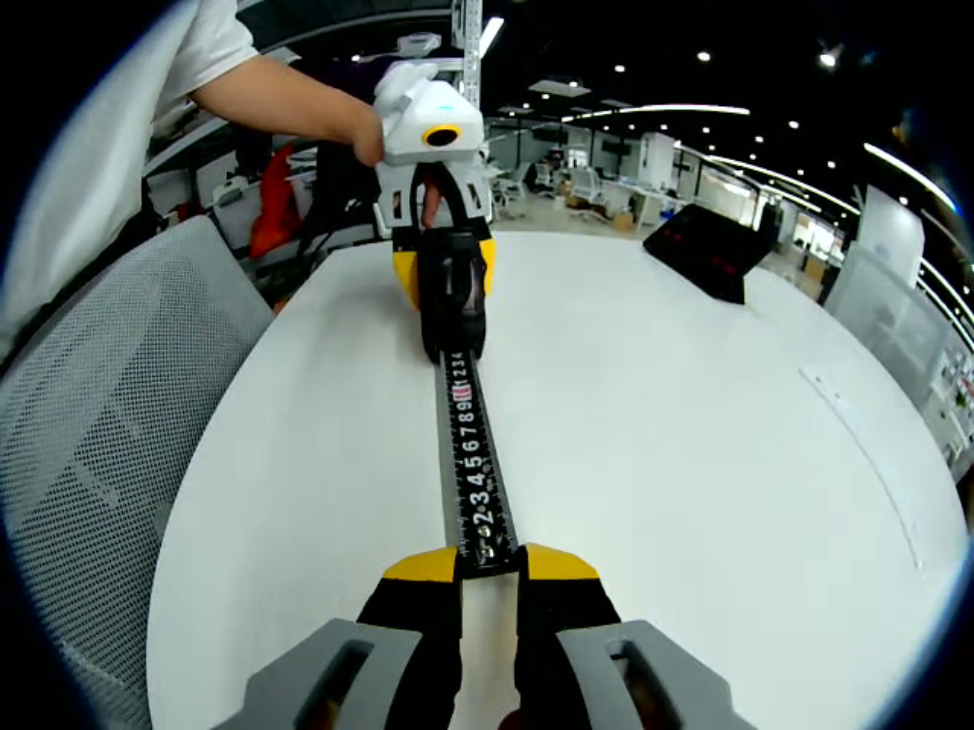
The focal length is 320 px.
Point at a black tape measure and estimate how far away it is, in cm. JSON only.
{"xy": [484, 525], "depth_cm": 12.3}
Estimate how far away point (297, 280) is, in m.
1.004
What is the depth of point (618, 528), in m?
0.137
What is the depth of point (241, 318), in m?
0.262
